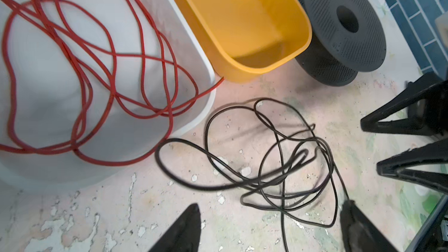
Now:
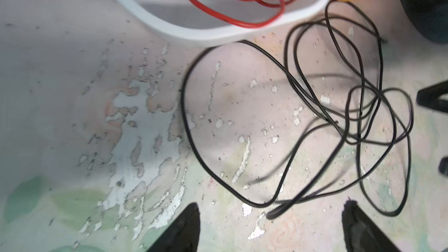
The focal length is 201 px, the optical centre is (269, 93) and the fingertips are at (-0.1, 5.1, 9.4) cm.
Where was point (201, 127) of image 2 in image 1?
[122, 241]
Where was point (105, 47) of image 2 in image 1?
[14, 200]
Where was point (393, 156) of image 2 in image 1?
[322, 198]
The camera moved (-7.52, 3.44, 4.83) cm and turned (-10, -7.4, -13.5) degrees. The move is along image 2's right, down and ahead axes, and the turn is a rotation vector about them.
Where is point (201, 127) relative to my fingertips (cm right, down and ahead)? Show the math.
Match in image 1: (122, 241)
Lens distortion: small
Without the rotation = (122, 241) rotated by (10, 7.4, 13.5) degrees = (148, 156)
Parallax in x = 148 - 201 = -53 px
Pixels from centre = 148 - 269 = -121 px
Depth = (focal length × move right - pixels from centre × move ahead) / parallax = (201 × (-7.52) - (-121) × 4.83) / (-53) = (-1511.52 - (-584.43)) / (-53) = -927.09 / (-53) = 17.5 cm
Right of the camera ≈ -5.9 cm
Down from the camera ≈ 2.7 cm
Offset = (right, down, depth) - fingertips = (-5.9, 2.7, 17.5) - (-0.1, 5.1, 9.4) = (-5.8, -2.4, 8.1) cm
Between the fingers? no
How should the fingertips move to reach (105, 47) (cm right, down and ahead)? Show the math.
Match in image 1: (14, 200)
Lens distortion: small, but non-square pixels can throw off triangulation
Estimated depth ≈ 15.5 cm
Right of the camera ≈ -12.6 cm
Down from the camera ≈ -3.4 cm
Offset = (right, down, depth) - fingertips = (-12.6, -3.4, 15.5) - (-0.1, 5.1, 9.4) = (-12.5, -8.5, 6.1) cm
Between the fingers? no
